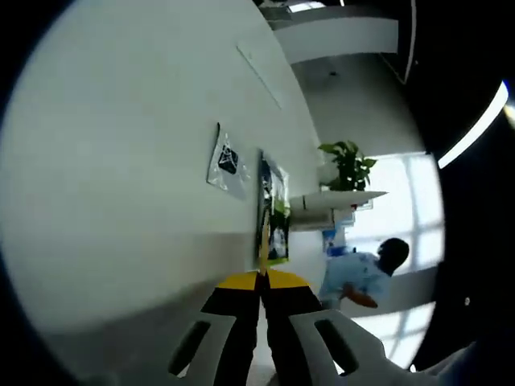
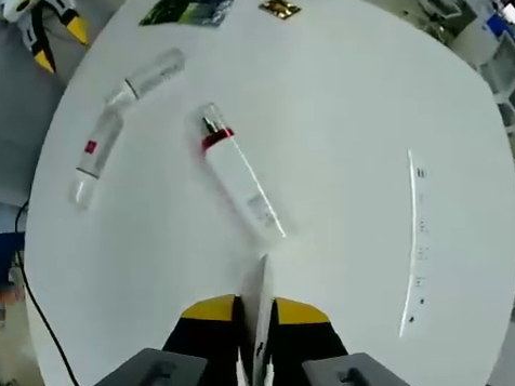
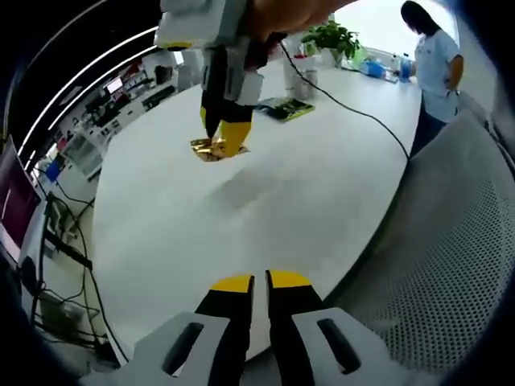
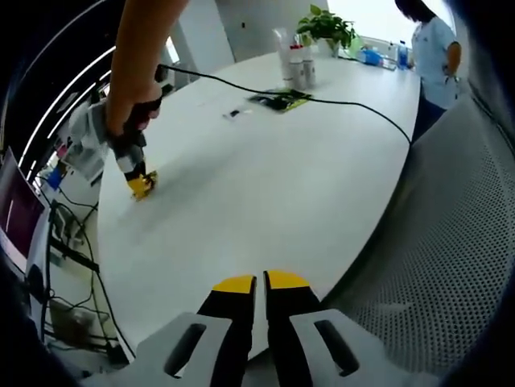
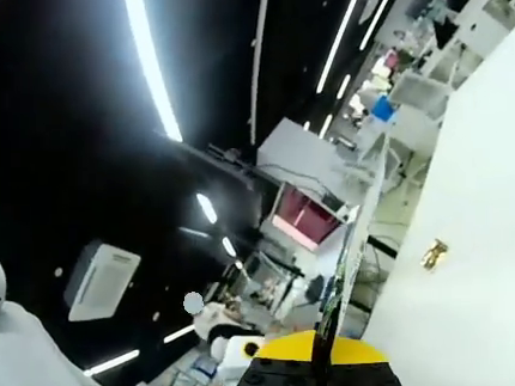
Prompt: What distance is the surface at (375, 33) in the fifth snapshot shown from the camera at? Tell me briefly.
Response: Estimated at 417.7cm.

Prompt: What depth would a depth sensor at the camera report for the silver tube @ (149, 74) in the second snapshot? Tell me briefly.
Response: It's 24.0cm away.

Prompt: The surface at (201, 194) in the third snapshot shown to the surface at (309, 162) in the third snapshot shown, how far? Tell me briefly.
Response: Straight line: 17.1cm.

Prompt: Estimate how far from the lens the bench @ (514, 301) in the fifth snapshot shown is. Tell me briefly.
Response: The bench @ (514, 301) in the fifth snapshot shown sits about 15.1cm away.

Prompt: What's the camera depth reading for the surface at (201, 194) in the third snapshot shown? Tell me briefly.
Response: It's 24.5cm away.

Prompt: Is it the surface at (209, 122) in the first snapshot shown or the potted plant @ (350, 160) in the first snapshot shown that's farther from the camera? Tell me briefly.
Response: The potted plant @ (350, 160) in the first snapshot shown, by depth.

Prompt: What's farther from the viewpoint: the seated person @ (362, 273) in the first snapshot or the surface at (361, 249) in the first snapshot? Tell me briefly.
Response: Looks like the surface at (361, 249) in the first snapshot.

